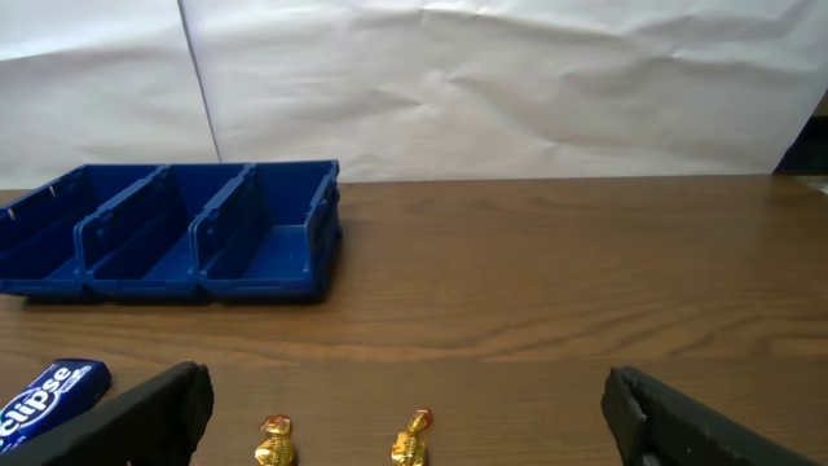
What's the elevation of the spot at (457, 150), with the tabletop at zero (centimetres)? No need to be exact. 5 centimeters
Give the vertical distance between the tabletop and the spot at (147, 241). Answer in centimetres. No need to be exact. 3 centimeters
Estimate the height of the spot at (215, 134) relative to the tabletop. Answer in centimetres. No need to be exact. 8 centimeters
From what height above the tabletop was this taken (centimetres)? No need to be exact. 24 centimeters
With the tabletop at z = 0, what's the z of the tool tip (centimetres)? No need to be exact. 17 centimeters
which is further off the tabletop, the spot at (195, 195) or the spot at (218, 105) the spot at (218, 105)
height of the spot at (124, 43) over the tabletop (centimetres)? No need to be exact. 20 centimeters
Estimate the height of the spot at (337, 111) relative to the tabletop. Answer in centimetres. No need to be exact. 11 centimeters
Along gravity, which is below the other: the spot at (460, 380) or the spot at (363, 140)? the spot at (460, 380)
